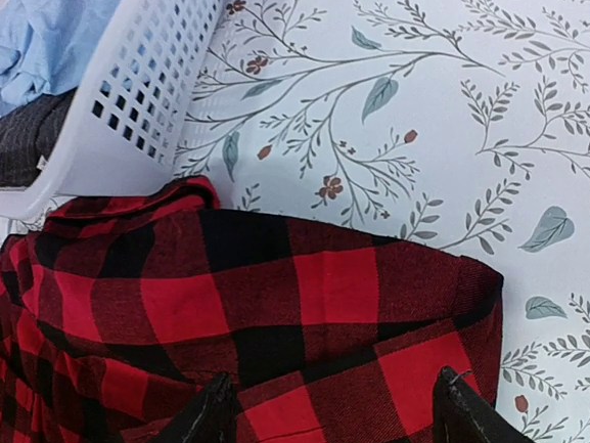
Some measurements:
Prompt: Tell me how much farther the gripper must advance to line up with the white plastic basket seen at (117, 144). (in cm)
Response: Approx. 8.6 centimeters.

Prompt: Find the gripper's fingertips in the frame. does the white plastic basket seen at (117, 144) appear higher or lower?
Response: The white plastic basket seen at (117, 144) is higher in the frame.

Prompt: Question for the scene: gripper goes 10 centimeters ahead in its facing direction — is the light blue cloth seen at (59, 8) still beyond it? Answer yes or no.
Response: Yes

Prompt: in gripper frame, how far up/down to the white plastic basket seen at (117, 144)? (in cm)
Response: For the arm to point straight at the white plastic basket seen at (117, 144), its up/down shift in the end effector's frame is 5.3 centimeters up.

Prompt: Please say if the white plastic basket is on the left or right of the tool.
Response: Should be left.

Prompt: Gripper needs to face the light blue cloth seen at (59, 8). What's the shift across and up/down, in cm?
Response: Move 18.9 centimeters to the left and 14.4 centimeters up to align with the light blue cloth seen at (59, 8).

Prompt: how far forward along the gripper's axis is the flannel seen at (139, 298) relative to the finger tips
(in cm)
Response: Estimated 5.6 centimeters.

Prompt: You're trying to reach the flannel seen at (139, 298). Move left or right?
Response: Going by the photo, left.

